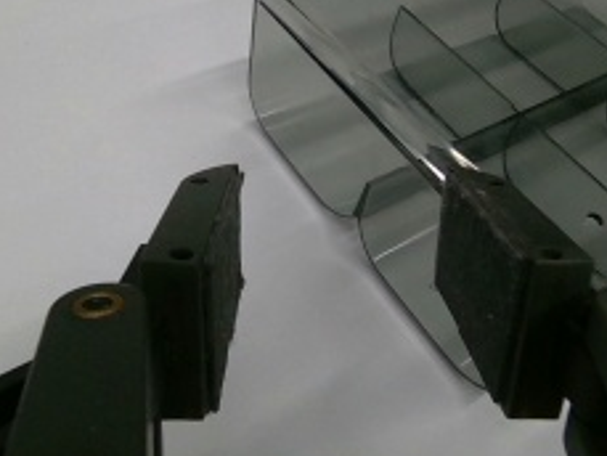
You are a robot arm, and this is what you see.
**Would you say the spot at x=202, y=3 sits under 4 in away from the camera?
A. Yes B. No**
B. No

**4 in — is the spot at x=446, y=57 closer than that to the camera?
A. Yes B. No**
B. No

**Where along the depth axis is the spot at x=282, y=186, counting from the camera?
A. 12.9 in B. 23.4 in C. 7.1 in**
C. 7.1 in

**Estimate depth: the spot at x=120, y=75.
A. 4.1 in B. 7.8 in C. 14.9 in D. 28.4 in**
B. 7.8 in

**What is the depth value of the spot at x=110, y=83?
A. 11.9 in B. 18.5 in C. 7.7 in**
C. 7.7 in

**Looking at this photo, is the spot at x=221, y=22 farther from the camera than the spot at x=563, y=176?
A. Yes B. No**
A. Yes

